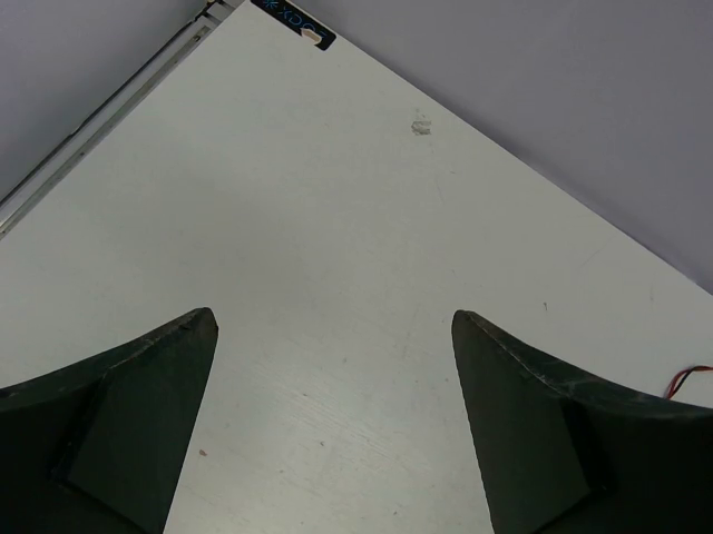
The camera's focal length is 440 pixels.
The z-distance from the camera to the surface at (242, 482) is 0.38 m.
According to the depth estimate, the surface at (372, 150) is 0.52 m from the camera.
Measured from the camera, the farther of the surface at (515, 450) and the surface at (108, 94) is the surface at (108, 94).
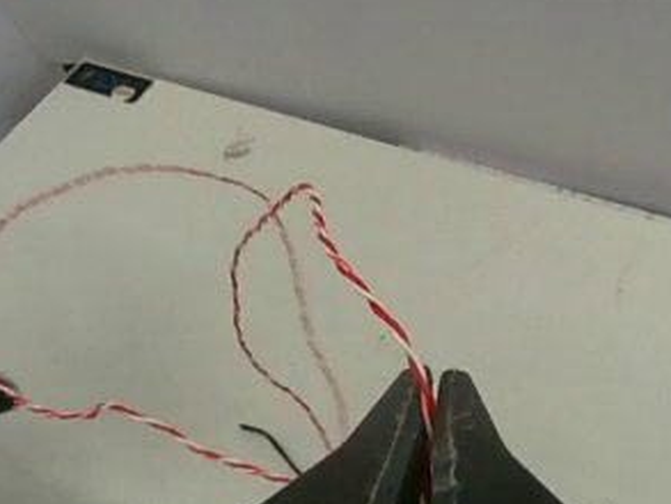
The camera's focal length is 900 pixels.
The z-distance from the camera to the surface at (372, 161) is 0.77 m.
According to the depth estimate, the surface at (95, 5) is 0.90 m from the camera.
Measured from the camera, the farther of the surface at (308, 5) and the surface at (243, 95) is the surface at (243, 95).
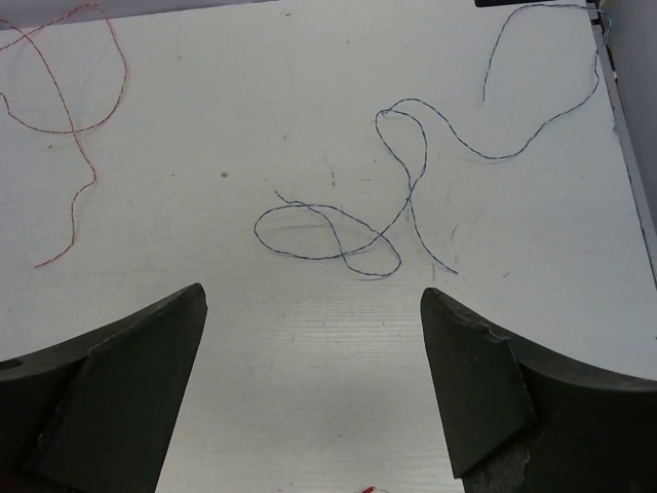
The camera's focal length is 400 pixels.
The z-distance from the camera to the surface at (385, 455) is 0.33 m.
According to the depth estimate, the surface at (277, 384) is 0.35 m from the camera.
